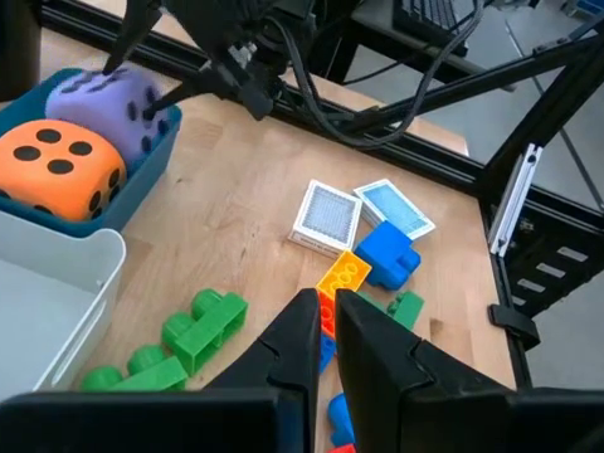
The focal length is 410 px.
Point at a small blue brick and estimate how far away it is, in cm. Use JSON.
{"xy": [385, 251], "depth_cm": 42.2}
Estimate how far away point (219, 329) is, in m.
0.305
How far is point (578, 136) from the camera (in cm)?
314.0
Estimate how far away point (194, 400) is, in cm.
3.5
